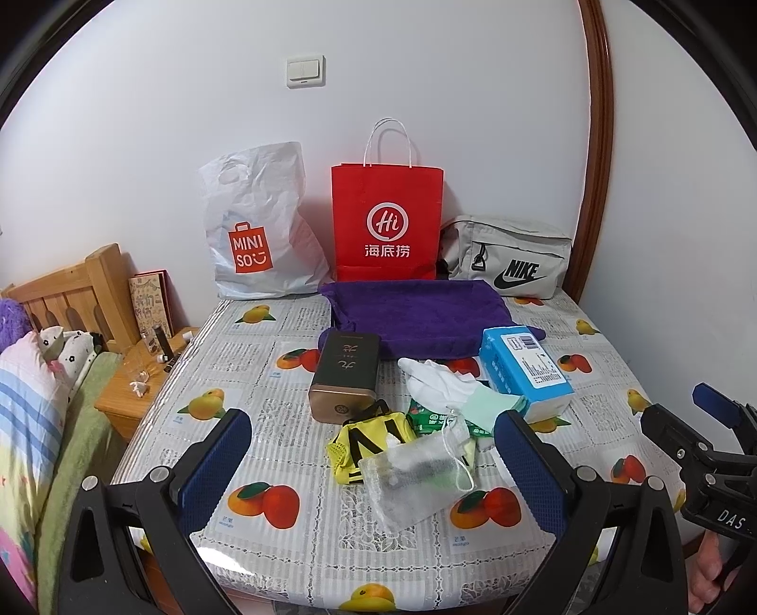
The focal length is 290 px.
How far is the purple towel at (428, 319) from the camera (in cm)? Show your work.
Actual span ≈ 33.7 cm
Edge pixels: (333, 319), (512, 319)
Span in pixels = 512 - 333 = 179 px
Depth = focal length × actual span / span in pixels = 290 × 33.7 / 179 = 54.6 cm
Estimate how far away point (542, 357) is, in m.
0.384
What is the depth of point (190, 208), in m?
0.627
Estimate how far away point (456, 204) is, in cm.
67.2
